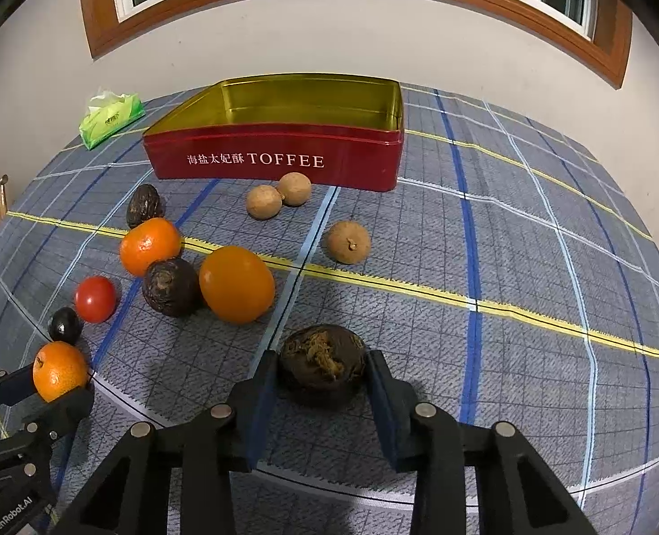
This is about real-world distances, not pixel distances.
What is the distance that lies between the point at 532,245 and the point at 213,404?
24.3 cm

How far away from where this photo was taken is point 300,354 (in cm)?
10.2

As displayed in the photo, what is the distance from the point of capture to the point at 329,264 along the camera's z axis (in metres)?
0.162

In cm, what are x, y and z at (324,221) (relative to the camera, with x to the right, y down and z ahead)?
(-0.3, -3.1, 18.4)

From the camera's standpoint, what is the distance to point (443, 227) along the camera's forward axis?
18.3cm

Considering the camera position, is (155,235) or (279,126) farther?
(279,126)

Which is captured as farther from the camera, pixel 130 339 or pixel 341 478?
pixel 130 339

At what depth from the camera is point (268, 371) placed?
9.5 centimetres

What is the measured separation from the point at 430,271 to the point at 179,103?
538mm

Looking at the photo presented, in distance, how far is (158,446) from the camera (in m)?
0.055

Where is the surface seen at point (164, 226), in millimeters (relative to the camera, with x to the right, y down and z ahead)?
(-99, -26, 144)

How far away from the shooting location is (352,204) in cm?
19.5

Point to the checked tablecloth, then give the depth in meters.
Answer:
(525, 235), 0.184 meters

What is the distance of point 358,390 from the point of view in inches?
4.58

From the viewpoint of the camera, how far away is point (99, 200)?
22.4cm

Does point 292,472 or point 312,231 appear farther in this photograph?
point 312,231

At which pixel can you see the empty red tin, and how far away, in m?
[278, 159], 0.194 m

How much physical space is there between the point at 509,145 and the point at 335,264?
0.330 m

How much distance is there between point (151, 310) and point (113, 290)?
0.108ft
